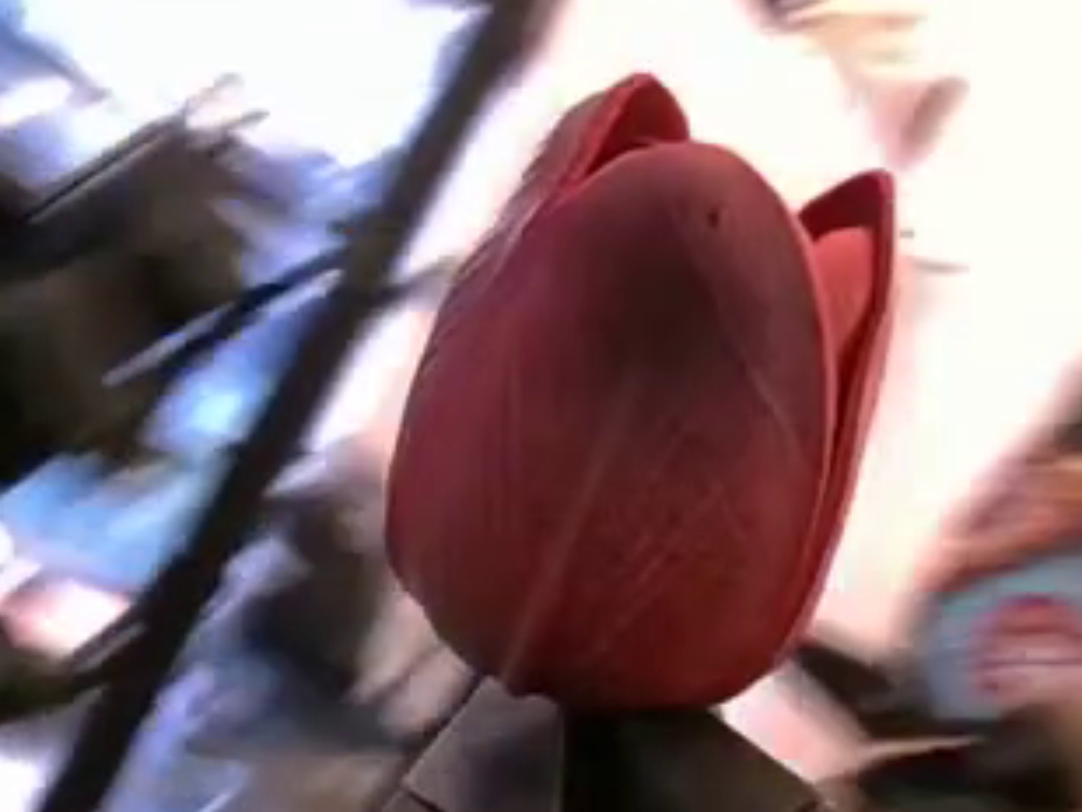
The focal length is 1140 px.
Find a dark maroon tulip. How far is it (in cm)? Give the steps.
Pixel: (642, 390)
Endpoints: (542, 693), (734, 155)
Span in the image = √((734 − 542)² + (693 − 155)²) = 571 px
Real span ≈ 4.6 cm
Distance from the camera = focal length × real span / span in the image = 1140 × 4.6 / 571 = 9.2 cm
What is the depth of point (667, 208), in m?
0.089
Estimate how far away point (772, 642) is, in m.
0.092
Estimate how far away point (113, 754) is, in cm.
73.1
